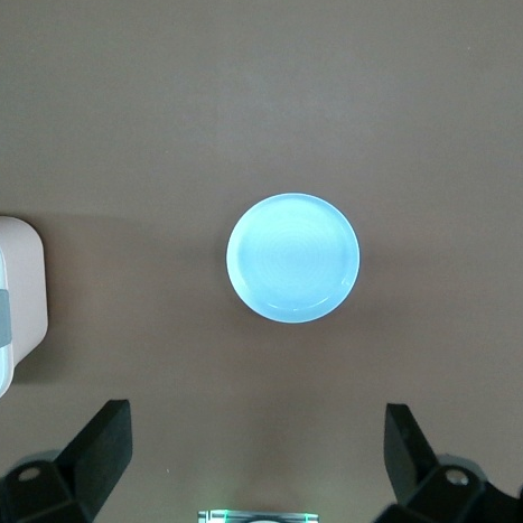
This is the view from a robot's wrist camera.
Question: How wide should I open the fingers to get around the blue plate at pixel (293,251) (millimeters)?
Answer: Around 183mm across.

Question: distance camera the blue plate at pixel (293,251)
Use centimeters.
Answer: About 61.0cm.

